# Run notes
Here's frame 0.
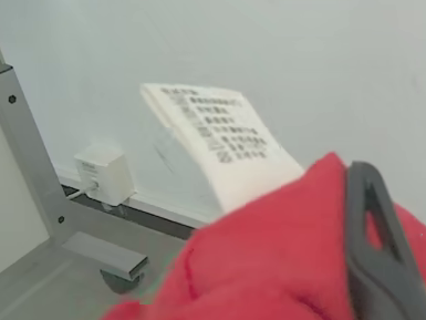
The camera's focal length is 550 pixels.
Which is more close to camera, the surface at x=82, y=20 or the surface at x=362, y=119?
The surface at x=362, y=119.

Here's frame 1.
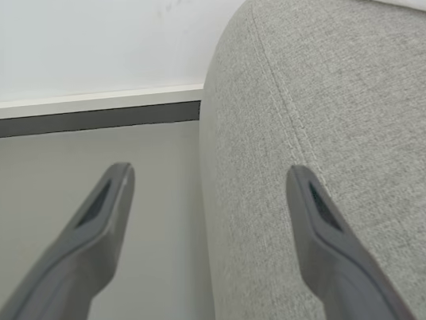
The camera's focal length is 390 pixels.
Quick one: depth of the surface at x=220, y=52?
About 294 millimeters.

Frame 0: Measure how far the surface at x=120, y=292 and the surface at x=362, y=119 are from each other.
About 521 millimeters.

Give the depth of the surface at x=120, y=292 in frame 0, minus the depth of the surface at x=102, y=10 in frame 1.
423 millimeters.

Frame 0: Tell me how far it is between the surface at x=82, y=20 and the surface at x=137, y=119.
About 176 millimeters.

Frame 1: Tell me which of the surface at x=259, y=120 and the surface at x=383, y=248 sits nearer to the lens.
The surface at x=383, y=248.

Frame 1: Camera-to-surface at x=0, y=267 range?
About 502 millimeters.

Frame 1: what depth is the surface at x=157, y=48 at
About 576 millimeters.

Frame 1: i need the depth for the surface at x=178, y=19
About 547 millimeters.

